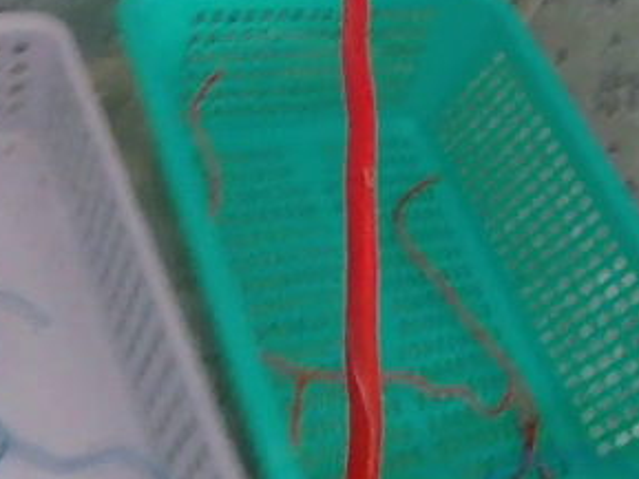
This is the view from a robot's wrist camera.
Input: Need to know if pixel (3, 376) is further from the camera than pixel (228, 469). Write 1 for yes and 0 for no.
Output: 1
Input: I want to know how far pixel (149, 455) is from the camera.
Output: 16.9 inches.
Input: Find out if pixel (613, 144) is farther than 60 inches from the camera
Write 1 for yes and 0 for no.
Output: 0
